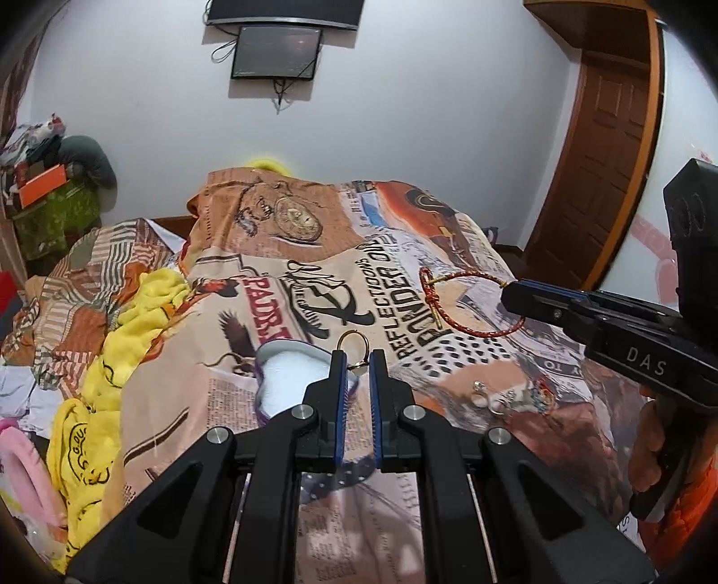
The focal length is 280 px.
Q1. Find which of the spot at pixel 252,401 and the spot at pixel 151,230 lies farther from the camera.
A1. Comparing how far the spot at pixel 252,401 and the spot at pixel 151,230 are from the camera, the farther is the spot at pixel 151,230.

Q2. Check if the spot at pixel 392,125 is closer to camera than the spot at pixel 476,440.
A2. No.

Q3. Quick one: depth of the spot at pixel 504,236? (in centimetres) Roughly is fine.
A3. The spot at pixel 504,236 appears at a camera distance of 207cm.

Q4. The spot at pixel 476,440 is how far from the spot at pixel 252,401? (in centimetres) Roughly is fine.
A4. The spot at pixel 252,401 and the spot at pixel 476,440 are 22cm apart.

